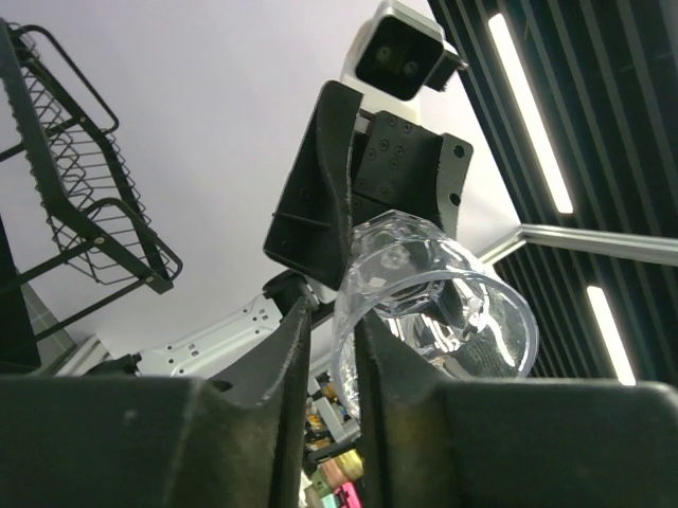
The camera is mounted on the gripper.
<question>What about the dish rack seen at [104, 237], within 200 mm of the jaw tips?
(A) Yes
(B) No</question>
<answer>B</answer>
